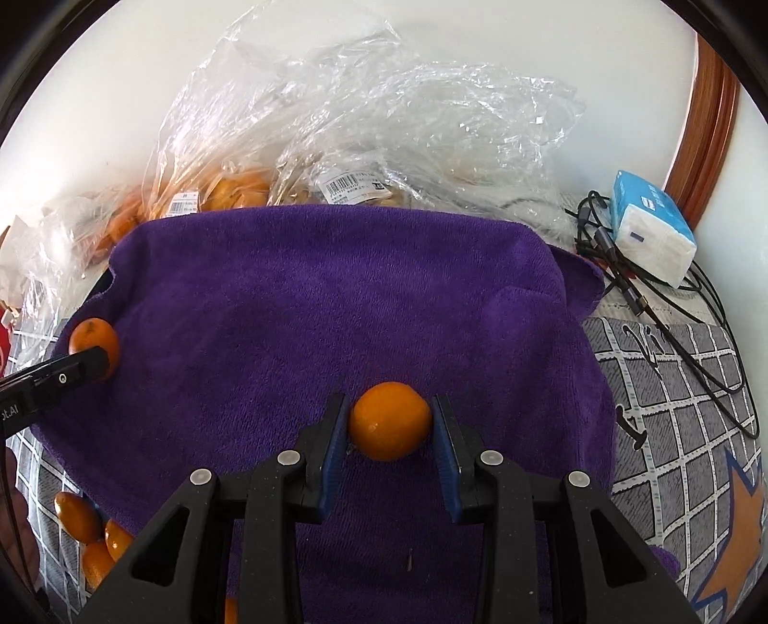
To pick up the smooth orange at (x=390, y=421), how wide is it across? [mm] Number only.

30

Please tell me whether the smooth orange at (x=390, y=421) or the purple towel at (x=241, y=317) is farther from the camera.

purple towel

